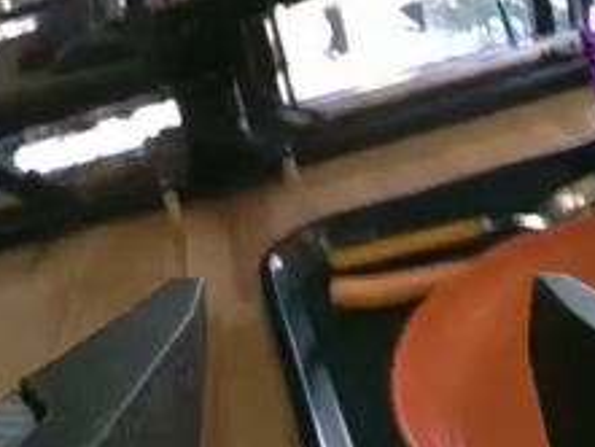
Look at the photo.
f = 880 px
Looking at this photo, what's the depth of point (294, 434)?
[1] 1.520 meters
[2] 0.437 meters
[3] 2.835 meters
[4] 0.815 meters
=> 2
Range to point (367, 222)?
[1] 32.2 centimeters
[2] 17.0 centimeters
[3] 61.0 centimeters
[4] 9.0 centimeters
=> 3
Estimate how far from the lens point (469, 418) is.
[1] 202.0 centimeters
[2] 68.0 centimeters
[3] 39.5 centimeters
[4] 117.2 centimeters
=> 3
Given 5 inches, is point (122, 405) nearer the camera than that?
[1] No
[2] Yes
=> 2
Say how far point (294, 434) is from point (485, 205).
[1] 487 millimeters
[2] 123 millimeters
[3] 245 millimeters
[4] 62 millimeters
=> 3
